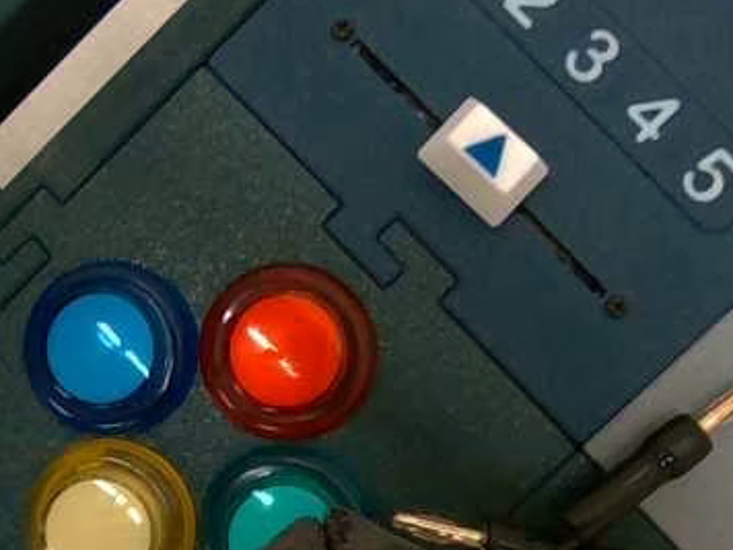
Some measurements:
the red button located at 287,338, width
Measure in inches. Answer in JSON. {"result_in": 0.8}
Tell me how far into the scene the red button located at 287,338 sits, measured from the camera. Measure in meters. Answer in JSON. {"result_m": 0.156}
